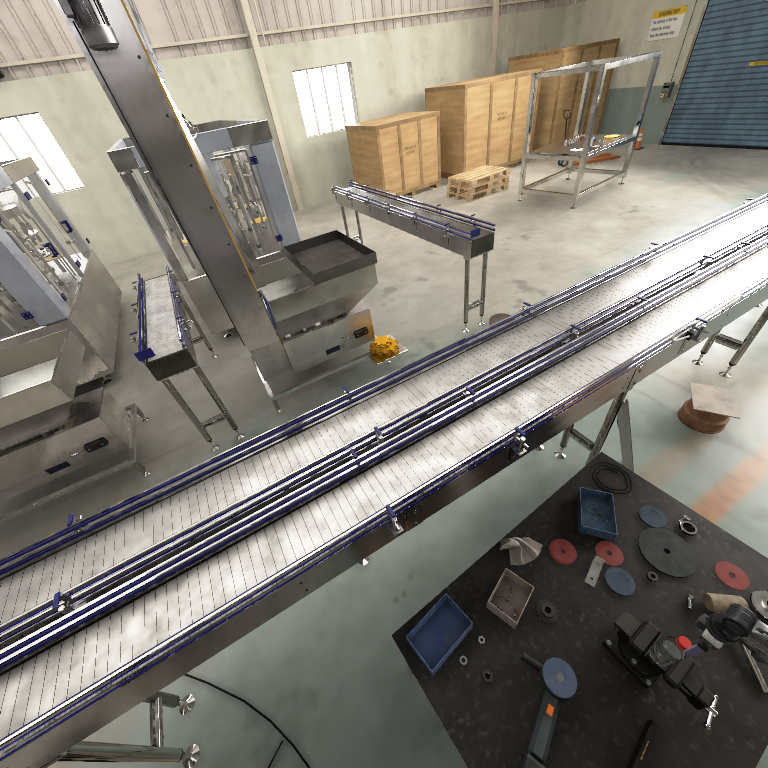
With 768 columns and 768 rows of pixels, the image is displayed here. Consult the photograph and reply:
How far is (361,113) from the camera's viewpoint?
348.31 inches

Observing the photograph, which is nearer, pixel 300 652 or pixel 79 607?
pixel 79 607

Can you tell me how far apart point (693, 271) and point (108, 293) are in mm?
7133

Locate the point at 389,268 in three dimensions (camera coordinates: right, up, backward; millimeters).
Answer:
(92, 1926, -5739)

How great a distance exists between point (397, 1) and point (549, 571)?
38.666 ft

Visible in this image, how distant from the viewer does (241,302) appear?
2985 millimetres

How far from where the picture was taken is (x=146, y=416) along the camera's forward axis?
3.73 metres

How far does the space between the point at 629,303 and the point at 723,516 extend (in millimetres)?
1503

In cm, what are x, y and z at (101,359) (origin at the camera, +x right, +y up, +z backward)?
(-331.0, 28.7, -403.2)

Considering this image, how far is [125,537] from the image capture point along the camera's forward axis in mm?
1453

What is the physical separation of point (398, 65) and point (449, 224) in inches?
315.00

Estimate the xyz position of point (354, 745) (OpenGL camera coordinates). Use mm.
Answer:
(-143, -1757, -1673)

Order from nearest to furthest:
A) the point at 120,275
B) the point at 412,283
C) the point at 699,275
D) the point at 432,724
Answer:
1. the point at 432,724
2. the point at 699,275
3. the point at 412,283
4. the point at 120,275

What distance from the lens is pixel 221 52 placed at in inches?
276.90

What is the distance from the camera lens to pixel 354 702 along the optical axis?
5.868ft

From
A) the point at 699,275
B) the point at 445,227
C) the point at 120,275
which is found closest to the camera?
the point at 699,275

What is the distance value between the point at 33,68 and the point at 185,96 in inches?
92.73

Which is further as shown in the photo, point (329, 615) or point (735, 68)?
point (735, 68)

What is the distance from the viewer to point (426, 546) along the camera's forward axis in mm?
2324

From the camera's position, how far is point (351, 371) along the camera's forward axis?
12.581ft

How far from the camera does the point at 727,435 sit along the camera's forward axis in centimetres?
263.7

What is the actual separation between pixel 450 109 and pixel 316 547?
1052.5 centimetres

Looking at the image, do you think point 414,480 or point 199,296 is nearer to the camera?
point 414,480
